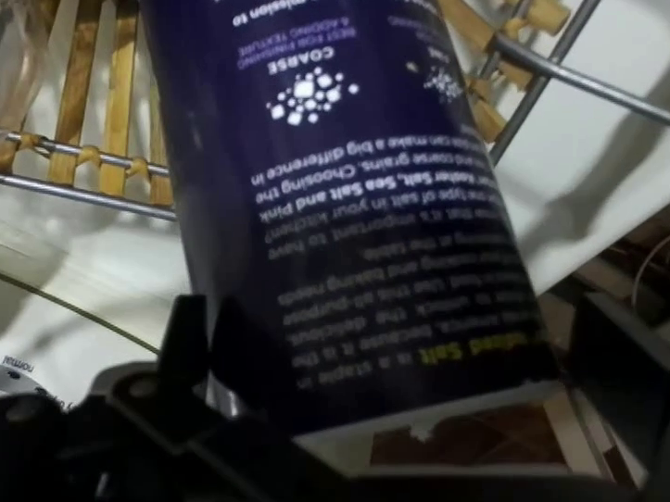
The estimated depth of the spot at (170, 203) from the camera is 21.9 centimeters.
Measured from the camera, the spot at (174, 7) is 15.6 centimeters away.
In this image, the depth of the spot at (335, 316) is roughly 13.2 centimeters.
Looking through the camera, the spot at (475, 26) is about 21.1 centimeters away.
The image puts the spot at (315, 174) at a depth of 13.8 centimeters.
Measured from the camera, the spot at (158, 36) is 16.1 centimeters away.
